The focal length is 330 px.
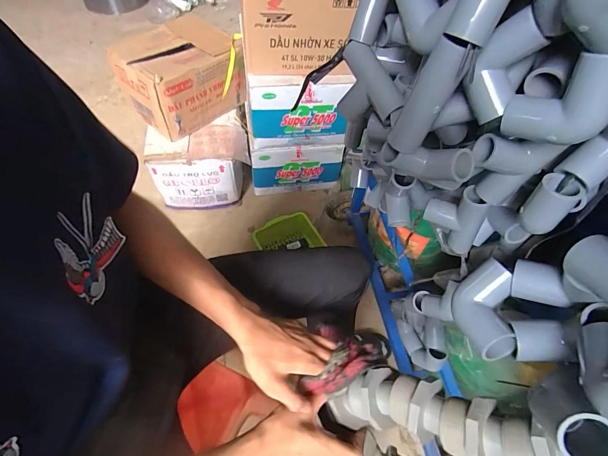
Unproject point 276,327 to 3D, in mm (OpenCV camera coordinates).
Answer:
(-37, 136, 447)

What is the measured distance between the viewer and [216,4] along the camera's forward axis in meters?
2.135

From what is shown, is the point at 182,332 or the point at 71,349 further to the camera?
the point at 182,332

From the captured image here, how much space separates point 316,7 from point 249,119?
1.233 ft

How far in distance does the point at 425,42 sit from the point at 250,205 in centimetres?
112.6

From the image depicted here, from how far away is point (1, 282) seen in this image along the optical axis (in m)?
0.240

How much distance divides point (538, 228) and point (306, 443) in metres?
0.359

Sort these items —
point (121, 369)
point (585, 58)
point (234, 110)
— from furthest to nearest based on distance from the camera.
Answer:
point (234, 110) > point (121, 369) > point (585, 58)

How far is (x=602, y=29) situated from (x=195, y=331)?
499 mm

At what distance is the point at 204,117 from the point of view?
1.177 meters

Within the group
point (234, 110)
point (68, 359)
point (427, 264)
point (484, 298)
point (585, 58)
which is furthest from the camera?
point (234, 110)

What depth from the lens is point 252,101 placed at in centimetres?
100.1

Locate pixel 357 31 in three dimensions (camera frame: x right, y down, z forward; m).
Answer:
(0.054, -0.198, 0.330)

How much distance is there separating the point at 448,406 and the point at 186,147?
41.87 inches

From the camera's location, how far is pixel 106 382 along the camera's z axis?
309 millimetres

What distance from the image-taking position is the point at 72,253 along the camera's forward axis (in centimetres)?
26.9

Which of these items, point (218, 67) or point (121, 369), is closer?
point (121, 369)

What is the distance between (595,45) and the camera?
18.2 centimetres

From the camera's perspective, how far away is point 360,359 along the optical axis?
1.486 feet

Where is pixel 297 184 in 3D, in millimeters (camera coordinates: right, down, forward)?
(-28, -175, 1323)

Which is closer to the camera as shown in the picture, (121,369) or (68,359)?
(68,359)

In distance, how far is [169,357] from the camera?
440 millimetres

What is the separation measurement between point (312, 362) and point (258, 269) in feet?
0.599
